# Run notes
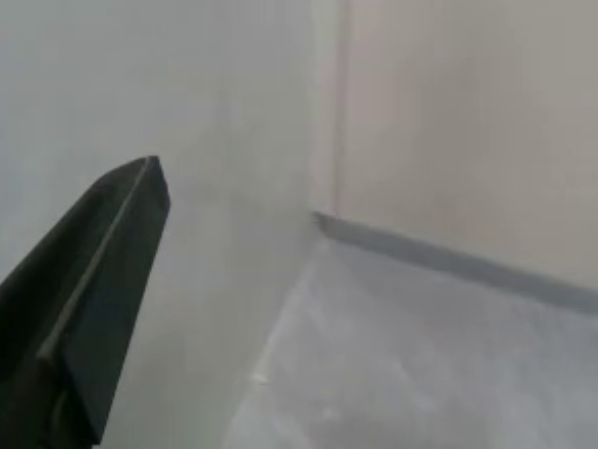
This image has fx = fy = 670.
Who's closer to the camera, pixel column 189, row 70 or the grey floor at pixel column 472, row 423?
Pixel column 189, row 70
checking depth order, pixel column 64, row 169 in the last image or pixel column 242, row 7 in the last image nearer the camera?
Pixel column 64, row 169 in the last image
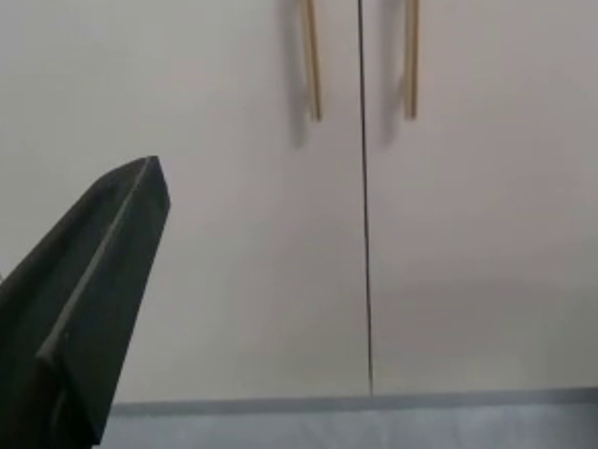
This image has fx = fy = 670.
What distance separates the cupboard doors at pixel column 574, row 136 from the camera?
About 23.5 inches
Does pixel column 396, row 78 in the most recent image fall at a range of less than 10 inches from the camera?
Nope
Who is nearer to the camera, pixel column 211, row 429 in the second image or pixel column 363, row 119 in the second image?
Pixel column 363, row 119 in the second image
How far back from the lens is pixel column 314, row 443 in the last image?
About 38.2 inches
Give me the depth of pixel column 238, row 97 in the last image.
About 23.3 inches
